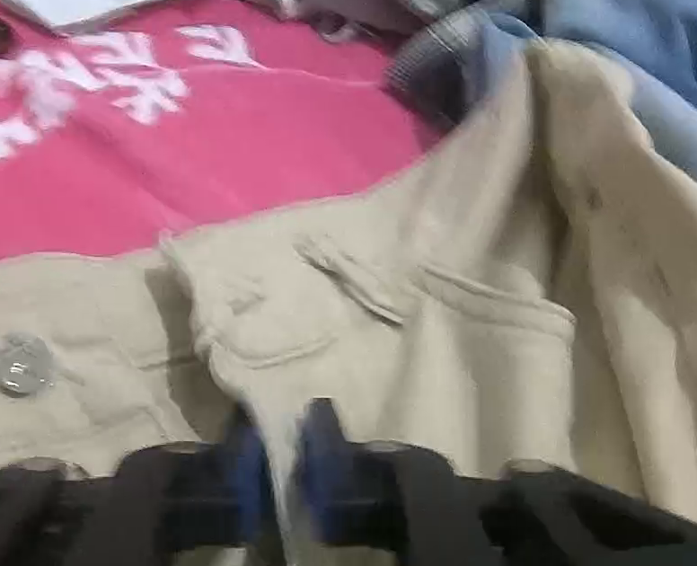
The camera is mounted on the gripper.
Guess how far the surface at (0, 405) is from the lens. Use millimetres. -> 146 mm
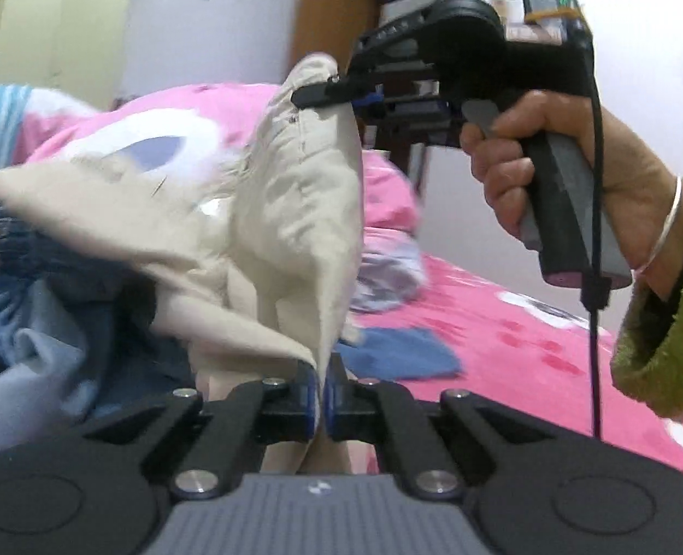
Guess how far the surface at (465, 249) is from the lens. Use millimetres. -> 2067 mm
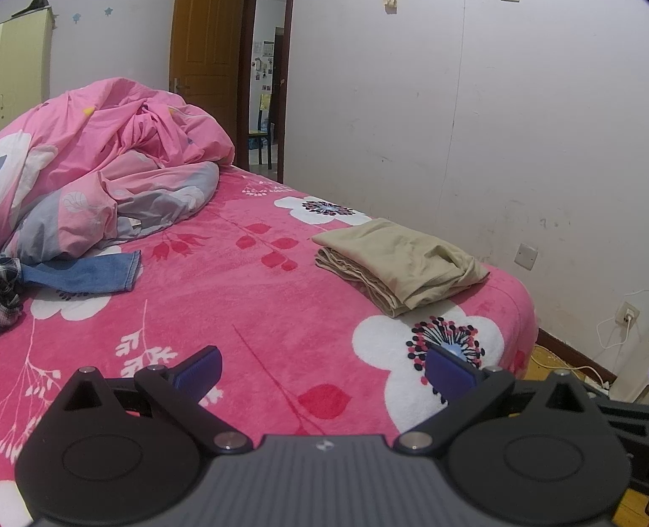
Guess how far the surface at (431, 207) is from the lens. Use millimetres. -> 1386 mm
